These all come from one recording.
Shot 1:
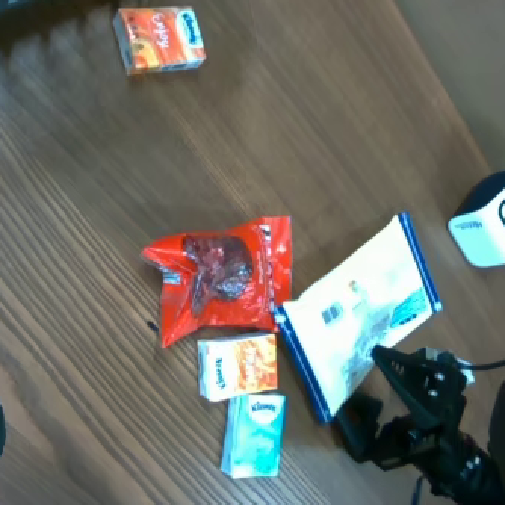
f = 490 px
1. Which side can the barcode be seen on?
right
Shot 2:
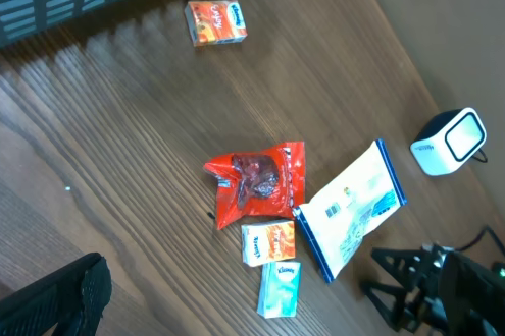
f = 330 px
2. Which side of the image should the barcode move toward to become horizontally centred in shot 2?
left
